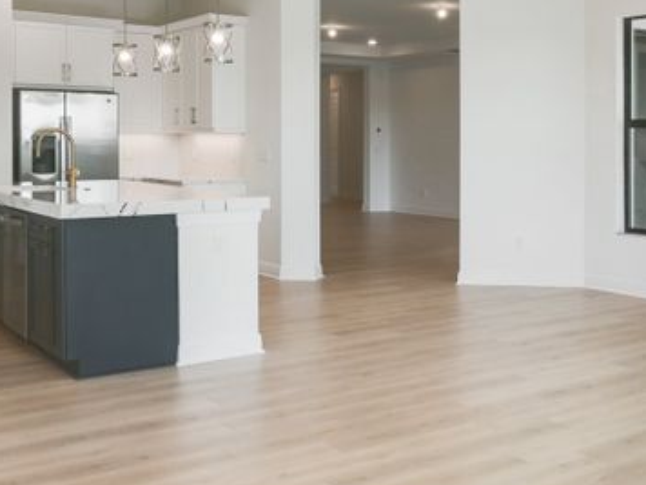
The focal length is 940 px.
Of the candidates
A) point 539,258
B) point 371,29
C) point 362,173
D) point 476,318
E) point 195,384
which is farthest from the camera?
point 362,173

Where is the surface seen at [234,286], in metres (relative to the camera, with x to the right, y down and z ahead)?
(-0.48, 0.24, 5.58)

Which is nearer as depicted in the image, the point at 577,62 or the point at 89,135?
the point at 577,62

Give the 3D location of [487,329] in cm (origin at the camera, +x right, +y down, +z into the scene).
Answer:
(111, 58, 621)

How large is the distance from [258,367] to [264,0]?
14.2 ft

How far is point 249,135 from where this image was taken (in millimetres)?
8982

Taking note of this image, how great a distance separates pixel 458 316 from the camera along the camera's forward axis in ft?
21.9

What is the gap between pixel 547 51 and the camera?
25.4ft

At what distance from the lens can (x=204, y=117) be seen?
9091 millimetres

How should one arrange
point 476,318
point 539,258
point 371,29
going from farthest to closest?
point 371,29 → point 539,258 → point 476,318

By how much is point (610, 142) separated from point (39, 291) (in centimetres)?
445

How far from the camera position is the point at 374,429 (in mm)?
4151

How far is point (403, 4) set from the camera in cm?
1059

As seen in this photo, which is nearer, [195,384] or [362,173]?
[195,384]

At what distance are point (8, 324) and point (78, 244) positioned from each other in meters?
1.36

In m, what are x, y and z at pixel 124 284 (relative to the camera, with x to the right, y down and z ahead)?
(-1.02, 0.21, 5.23)

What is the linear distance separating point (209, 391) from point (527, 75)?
4.31 m

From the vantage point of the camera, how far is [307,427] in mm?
4223

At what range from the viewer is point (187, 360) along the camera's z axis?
547 cm

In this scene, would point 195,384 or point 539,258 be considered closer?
point 195,384

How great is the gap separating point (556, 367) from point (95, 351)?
8.11 ft

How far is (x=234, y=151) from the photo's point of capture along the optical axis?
927cm

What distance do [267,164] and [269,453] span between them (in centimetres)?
500
